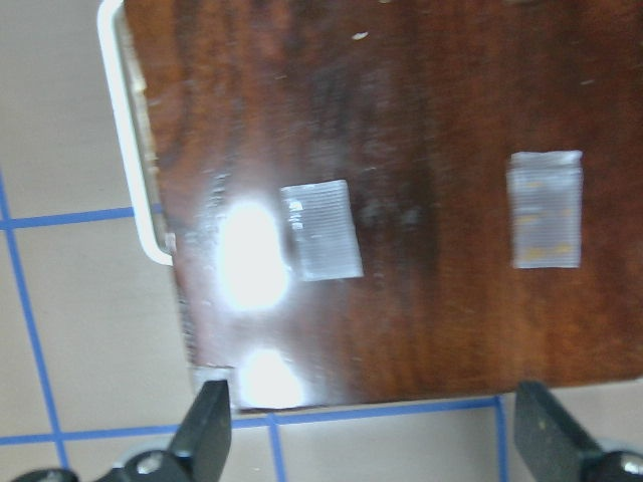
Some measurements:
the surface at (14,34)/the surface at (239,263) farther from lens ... The surface at (14,34)
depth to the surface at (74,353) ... 50 centimeters
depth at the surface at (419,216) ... 25 centimeters
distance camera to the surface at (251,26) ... 24 centimeters
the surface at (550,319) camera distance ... 26 centimeters
